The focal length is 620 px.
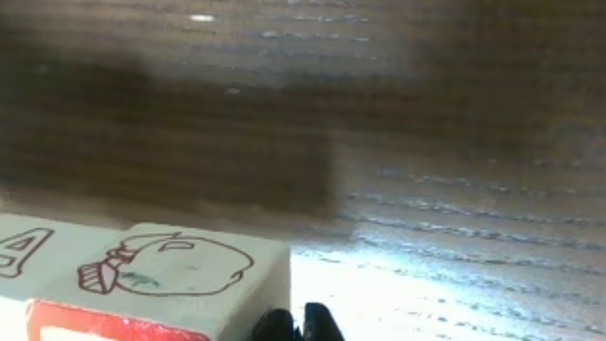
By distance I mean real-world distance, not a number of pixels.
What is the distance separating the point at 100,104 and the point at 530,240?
101 mm

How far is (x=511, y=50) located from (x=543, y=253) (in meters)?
0.041

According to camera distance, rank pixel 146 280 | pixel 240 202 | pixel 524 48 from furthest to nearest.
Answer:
pixel 240 202
pixel 524 48
pixel 146 280

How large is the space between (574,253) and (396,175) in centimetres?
3.8

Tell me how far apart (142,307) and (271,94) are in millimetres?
63

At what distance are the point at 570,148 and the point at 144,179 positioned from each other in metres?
0.093

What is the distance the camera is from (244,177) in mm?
141

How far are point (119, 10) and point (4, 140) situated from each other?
4.7 centimetres

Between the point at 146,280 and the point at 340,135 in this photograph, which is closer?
the point at 146,280

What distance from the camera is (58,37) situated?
14.7 cm

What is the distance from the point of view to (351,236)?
5.38 inches

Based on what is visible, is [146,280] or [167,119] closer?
[146,280]

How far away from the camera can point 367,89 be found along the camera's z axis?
130 millimetres

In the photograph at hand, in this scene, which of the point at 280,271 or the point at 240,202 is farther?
the point at 240,202

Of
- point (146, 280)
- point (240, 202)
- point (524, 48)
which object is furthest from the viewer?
point (240, 202)

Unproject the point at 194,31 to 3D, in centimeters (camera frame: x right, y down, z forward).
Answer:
(-2.4, -3.1, 13.8)

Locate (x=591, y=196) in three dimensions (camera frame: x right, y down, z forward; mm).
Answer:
(56, 5, 123)

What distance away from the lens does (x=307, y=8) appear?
0.428ft

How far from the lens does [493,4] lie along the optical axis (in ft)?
0.397

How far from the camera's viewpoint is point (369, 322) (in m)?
0.139

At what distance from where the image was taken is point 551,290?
128 millimetres

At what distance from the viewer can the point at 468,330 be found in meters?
0.134

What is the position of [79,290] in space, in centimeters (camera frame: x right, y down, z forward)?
(-3.2, 1.7, 8.9)
